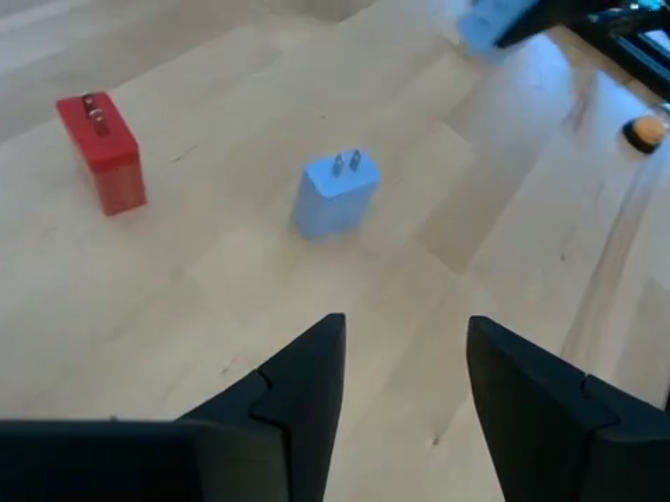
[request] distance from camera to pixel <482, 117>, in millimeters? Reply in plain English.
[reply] Seen from the camera, pixel <482, 117> lies at a depth of 435 mm.
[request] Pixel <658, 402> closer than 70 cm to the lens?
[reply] Yes
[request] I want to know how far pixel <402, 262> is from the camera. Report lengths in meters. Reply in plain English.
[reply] From the viewpoint of this photo, pixel <402, 262> is 0.330 m away.
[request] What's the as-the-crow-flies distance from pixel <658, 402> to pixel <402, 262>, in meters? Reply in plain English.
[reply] From pixel <658, 402> to pixel <402, 262> it is 0.228 m.
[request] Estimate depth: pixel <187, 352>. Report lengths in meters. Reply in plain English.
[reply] In camera coordinates, pixel <187, 352> has a depth of 0.263 m.
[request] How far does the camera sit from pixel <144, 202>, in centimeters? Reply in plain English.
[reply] Pixel <144, 202> appears at a camera distance of 29.9 cm.
